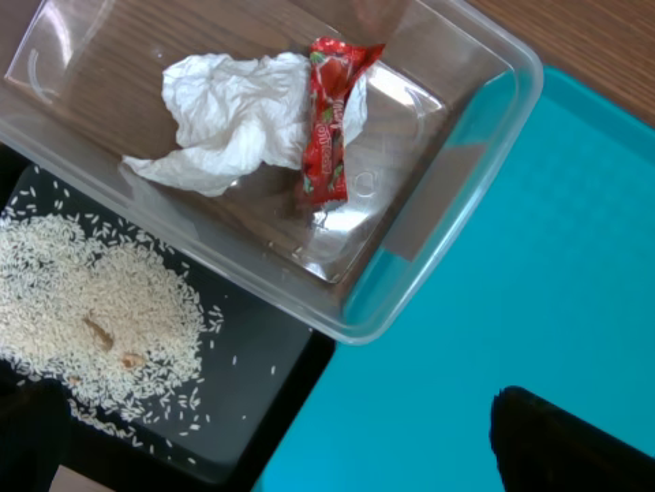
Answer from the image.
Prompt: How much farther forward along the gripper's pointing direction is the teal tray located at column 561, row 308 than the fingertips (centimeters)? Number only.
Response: 21.9

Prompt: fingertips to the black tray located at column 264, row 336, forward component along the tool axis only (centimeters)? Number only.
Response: 20.7

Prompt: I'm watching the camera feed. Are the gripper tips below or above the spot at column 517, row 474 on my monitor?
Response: Above

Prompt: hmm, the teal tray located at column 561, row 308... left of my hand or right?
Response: right

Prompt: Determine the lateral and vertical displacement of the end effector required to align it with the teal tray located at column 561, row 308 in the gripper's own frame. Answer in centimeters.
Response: 21.8 right / 12.2 down

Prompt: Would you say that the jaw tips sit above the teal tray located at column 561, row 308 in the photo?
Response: No

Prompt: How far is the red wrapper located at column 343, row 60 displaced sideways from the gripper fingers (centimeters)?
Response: 4.1 right

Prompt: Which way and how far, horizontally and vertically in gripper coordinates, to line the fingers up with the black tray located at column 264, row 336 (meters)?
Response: 0.015 left / 0.140 down

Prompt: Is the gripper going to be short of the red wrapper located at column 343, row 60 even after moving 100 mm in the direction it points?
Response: Yes

